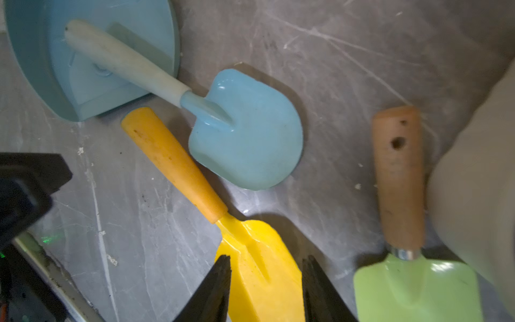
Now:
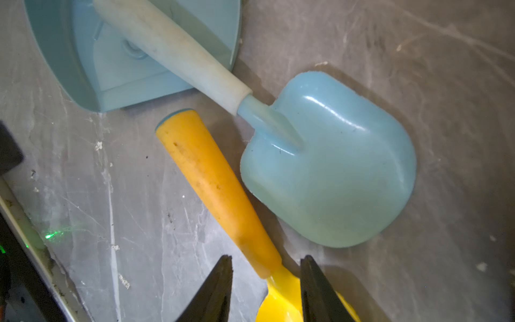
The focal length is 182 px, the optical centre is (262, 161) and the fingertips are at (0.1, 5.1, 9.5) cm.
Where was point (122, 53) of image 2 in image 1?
[92, 73]
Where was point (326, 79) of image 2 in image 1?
[236, 73]
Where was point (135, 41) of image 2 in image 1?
[101, 63]
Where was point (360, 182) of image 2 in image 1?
[272, 142]
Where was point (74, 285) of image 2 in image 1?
[70, 275]
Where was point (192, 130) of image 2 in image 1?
[147, 120]
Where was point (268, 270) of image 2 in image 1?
[216, 217]
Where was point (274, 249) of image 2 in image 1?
[221, 202]
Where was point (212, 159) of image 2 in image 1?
[164, 139]
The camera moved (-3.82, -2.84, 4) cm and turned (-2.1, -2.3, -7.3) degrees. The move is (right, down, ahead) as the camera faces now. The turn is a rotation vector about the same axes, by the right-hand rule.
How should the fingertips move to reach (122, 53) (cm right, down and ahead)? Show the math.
In image 1: (92, 73)
Lens distortion: small
With the camera's turn undone = (92, 73) rotated by (2.1, 2.3, 7.3) degrees = (115, 48)
Parallax in x = 115 - 122 = -7 px, too small to triangulate
Depth ≈ 13.1 cm
Right of the camera ≈ -10.2 cm
Down from the camera ≈ -7.3 cm
From the fingertips = (right, down, depth) - fingertips = (-10.2, -7.3, 13.1) - (0.1, 5.1, 9.5) = (-10.3, -12.4, 3.6) cm
Between the fingers? no
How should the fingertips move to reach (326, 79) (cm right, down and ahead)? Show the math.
In image 1: (236, 73)
Lens distortion: small
With the camera's turn undone = (236, 73) rotated by (2.1, 2.3, 7.3) degrees = (255, 63)
Parallax in x = 255 - 326 = -71 px
Pixels from centre = 255 - 262 = -7 px
Depth = (focal length * move right - pixels from centre * move ahead) / parallax = (182 * (-3.82) - (-7) * 4) / (-71) = (-695.24 - (-28)) / (-71) = -667.24 / (-71) = 9.4 cm
Right of the camera ≈ 3.3 cm
Down from the camera ≈ -4.0 cm
From the fingertips = (right, down, depth) - fingertips = (3.3, -4.0, 9.4) - (0.1, 5.1, 9.5) = (3.2, -9.1, -0.1) cm
Between the fingers? no
